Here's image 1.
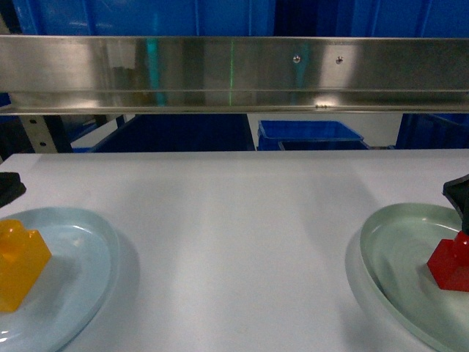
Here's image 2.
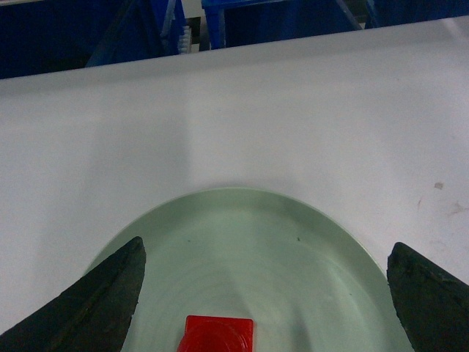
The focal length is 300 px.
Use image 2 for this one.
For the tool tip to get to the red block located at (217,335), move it 18 millimeters left, 44 millimeters down and 3 millimeters back.
